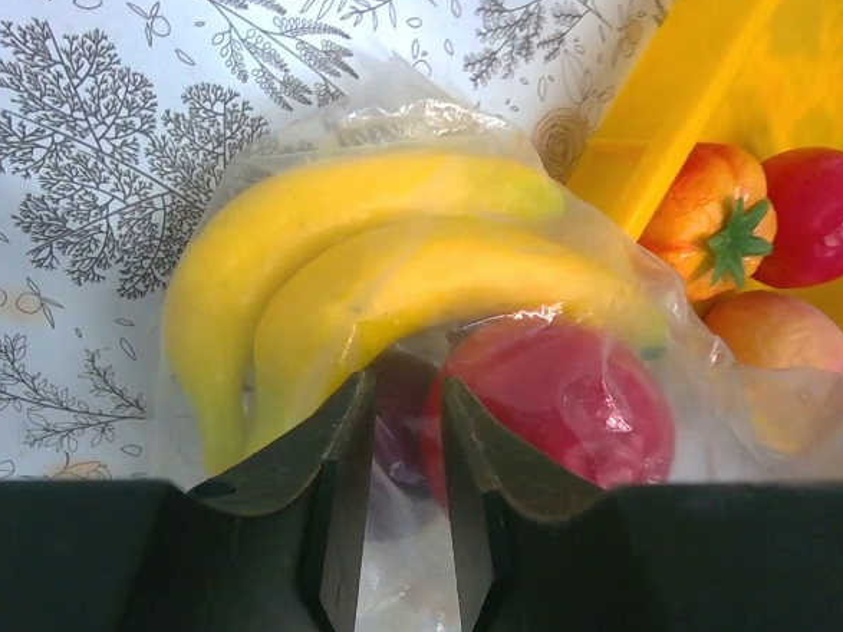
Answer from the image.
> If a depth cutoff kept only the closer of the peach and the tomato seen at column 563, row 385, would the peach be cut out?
yes
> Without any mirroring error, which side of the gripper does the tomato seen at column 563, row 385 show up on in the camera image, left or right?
right
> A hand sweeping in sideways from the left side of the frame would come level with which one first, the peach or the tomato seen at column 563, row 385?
the tomato
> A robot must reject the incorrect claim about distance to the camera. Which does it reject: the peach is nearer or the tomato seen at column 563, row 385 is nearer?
the peach is nearer
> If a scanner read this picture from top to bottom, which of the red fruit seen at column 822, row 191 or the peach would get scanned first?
the red fruit
